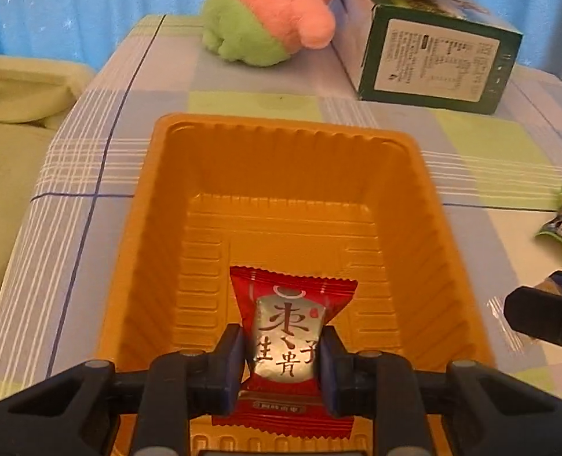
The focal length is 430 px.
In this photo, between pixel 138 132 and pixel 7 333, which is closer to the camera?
pixel 7 333

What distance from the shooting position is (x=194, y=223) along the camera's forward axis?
34.6cm

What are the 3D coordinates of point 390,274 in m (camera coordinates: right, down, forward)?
(0.085, 0.036, 0.329)

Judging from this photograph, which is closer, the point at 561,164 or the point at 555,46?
the point at 561,164

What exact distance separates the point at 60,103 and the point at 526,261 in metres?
0.986

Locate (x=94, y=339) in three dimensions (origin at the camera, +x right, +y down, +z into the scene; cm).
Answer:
(-12.6, 7.5, 26.7)

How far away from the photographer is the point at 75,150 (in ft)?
1.272

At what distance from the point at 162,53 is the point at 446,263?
46.7 centimetres

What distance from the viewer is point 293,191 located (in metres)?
0.371

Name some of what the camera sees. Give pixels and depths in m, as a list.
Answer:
- empty orange plastic tray (440, 223): 0.288 m
- red foil-wrapped candy packet (289, 327): 0.146 m

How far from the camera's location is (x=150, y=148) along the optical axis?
30.5 cm

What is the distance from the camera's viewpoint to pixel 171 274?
29.2cm

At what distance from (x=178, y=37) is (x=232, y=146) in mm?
341

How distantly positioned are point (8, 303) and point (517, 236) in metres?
0.452

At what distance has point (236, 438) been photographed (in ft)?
0.754

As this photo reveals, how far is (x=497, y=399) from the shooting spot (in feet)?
0.264

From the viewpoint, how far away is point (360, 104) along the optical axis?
19.64 inches

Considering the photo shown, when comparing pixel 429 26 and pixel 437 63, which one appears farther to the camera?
pixel 437 63
